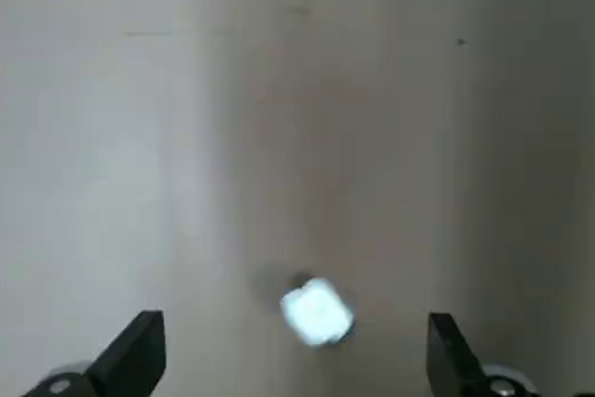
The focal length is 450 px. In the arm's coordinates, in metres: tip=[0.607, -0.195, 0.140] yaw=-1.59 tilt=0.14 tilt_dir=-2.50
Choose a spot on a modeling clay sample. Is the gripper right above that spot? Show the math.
Modeling clay sample: at (317, 313)
Where the gripper would land: (294, 202)
Offset right in the picture ≈ 0.014 m
Offset up in the picture ≈ -0.074 m
Picture right, in the arm's axes = (cos(yaw), sin(yaw)) = (cos(-1.59), sin(-1.59)) = (-0.019, -1.000)
Picture up, in the arm's axes = (-sin(yaw), cos(yaw)) = (1.000, -0.019)
Move = offset right × picture right + offset up × picture up = 0.014 × (-0.019, -1.000) + (-0.074) × (1.000, -0.019) = (-0.074, -0.013) m
Goal = tip + move = (0.607, -0.195) + (-0.074, -0.013) = (0.533, -0.208) m
Distance to move = √((-0.074)² + (-0.013)²) = 0.075 m
Lined up (within 0.02 m)? 0.075 ≥ 0.02, so no
